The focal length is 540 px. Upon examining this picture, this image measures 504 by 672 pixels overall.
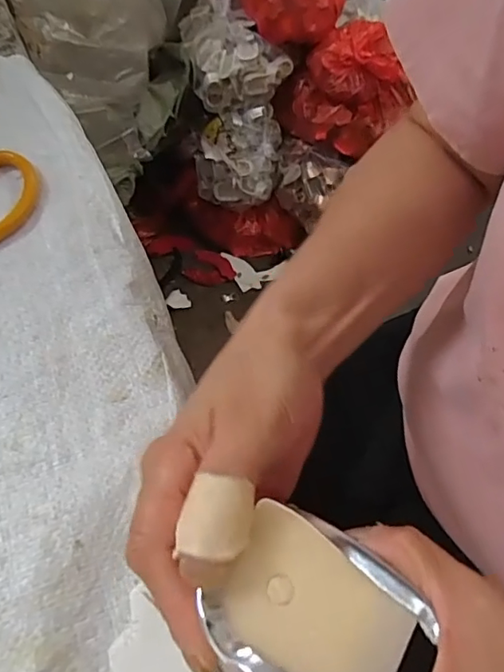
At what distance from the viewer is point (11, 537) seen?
261 millimetres

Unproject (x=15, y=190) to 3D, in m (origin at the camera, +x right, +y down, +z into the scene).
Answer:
(-0.160, -0.101, 0.374)

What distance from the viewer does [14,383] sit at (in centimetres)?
30.6

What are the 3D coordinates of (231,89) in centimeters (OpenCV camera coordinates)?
(-3.8, -49.7, 105.5)

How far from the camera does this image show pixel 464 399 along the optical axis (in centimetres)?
26.6

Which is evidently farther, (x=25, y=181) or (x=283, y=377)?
(x=25, y=181)

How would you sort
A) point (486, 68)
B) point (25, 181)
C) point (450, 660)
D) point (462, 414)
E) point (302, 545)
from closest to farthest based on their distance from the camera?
point (450, 660), point (302, 545), point (486, 68), point (462, 414), point (25, 181)

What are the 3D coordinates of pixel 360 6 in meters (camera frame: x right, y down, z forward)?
(0.234, -0.707, 1.096)

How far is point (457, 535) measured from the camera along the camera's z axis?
0.301 meters

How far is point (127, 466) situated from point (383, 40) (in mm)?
1049

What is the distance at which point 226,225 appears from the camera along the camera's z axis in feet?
3.971

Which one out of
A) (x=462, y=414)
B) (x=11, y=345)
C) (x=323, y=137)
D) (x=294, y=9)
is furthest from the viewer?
(x=323, y=137)

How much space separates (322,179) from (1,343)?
925mm

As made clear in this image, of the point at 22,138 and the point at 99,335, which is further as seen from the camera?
the point at 22,138

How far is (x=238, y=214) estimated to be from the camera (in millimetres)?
1201

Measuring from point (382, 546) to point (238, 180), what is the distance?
1.011m

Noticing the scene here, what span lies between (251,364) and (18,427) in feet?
0.485

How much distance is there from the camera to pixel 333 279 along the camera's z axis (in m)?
0.260

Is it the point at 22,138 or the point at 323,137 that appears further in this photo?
the point at 323,137

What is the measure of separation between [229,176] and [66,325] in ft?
2.755

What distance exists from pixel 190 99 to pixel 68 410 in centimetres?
98.4

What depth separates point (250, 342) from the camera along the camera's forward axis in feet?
0.750

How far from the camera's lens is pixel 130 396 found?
0.995 feet
